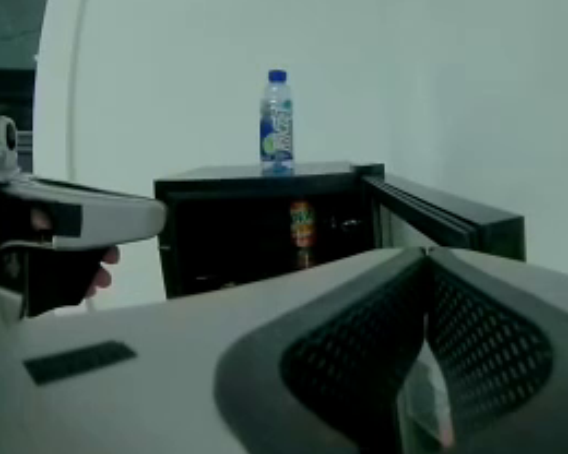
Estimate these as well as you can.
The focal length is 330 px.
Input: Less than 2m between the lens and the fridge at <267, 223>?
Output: Yes
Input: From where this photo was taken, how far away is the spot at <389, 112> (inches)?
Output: It's about 38.9in away.
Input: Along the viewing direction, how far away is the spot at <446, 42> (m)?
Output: The spot at <446, 42> sits about 0.738m away.
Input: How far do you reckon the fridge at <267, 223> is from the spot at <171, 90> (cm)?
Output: I'd say 43.9cm.
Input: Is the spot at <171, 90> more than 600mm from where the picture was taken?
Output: Yes
